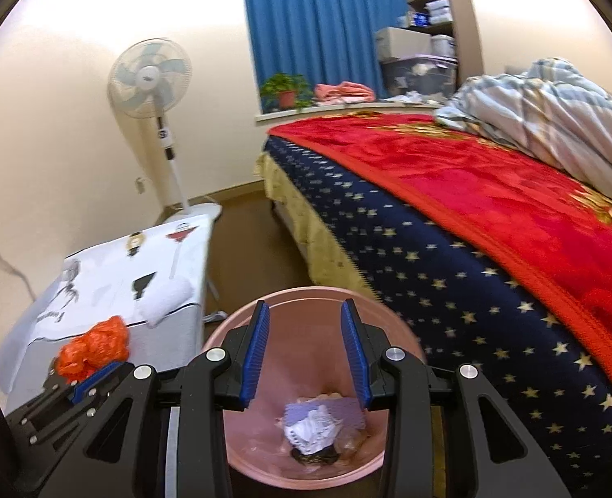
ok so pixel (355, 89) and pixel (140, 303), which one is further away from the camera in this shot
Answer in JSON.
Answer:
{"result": "pixel (355, 89)"}
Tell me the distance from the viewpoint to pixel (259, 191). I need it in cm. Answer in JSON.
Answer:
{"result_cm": 168.7}
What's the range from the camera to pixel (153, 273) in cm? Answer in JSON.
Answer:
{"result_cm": 40.4}
